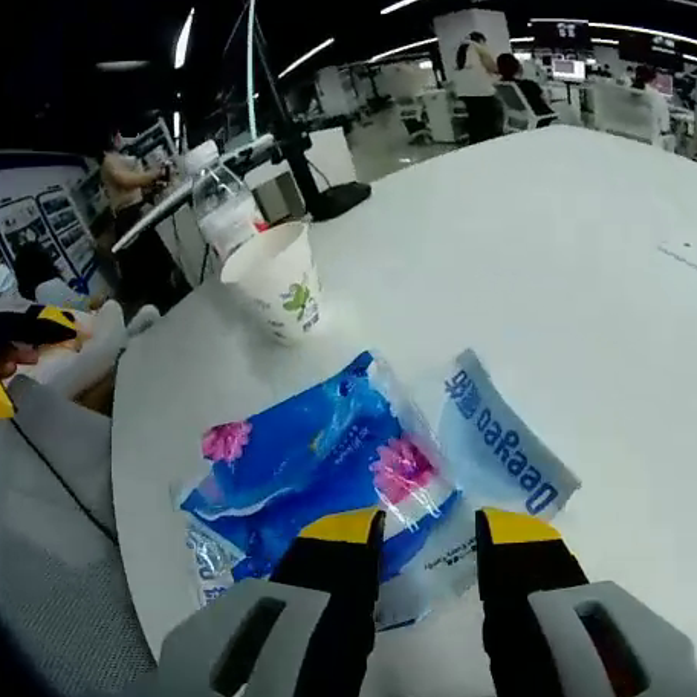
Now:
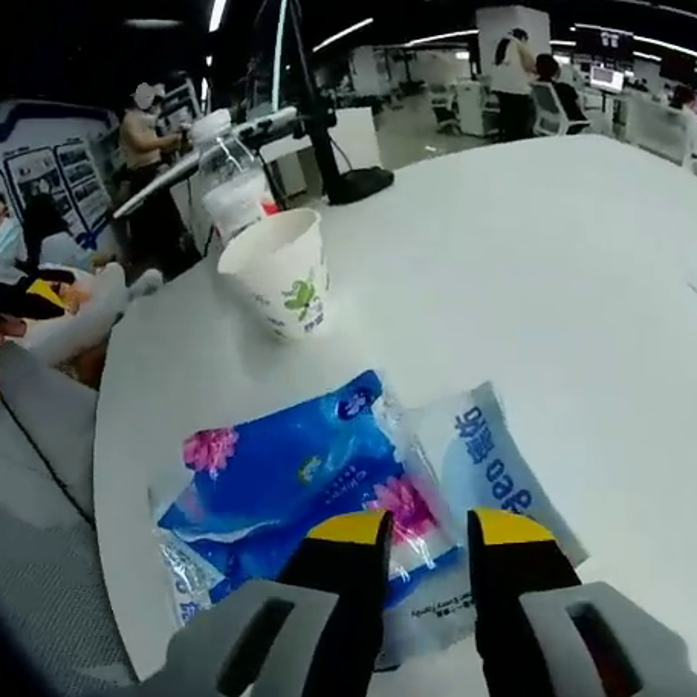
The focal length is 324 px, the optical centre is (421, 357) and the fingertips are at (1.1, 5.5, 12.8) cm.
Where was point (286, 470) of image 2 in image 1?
[296, 445]
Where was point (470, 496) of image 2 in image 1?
[464, 447]
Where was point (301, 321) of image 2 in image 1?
[299, 321]
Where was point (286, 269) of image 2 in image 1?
[282, 274]
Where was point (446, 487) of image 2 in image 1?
[442, 441]
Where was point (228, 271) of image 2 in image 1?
[231, 280]
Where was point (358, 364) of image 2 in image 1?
[354, 350]
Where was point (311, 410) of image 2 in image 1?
[314, 394]
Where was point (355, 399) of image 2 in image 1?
[354, 379]
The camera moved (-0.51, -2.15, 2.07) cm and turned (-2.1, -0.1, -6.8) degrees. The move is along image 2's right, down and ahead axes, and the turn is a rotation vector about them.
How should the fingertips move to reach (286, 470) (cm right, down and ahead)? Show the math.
Same point in image 1: (296, 445)
Lens distortion: too large to triangulate
Depth ≈ 13.8 cm
Right of the camera ≈ -6.4 cm
Down from the camera ≈ 5.4 cm
Offset = (right, down, depth) - fingertips = (-6.4, 5.4, 13.8) - (1.1, 5.5, 12.8) = (-7.5, -0.1, 1.0) cm
Is that point where the fingertips would close? no
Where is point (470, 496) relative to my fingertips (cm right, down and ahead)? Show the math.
Same point in image 1: (464, 447)
Lens distortion: too large to triangulate
Depth ≈ 13.8 cm
Right of the camera ≈ 2.2 cm
Down from the camera ≈ 6.4 cm
Offset = (right, down, depth) - fingertips = (2.2, 6.4, 13.8) - (1.1, 5.5, 12.8) = (1.1, 0.9, 1.0) cm
Is that point where the fingertips would close? maybe
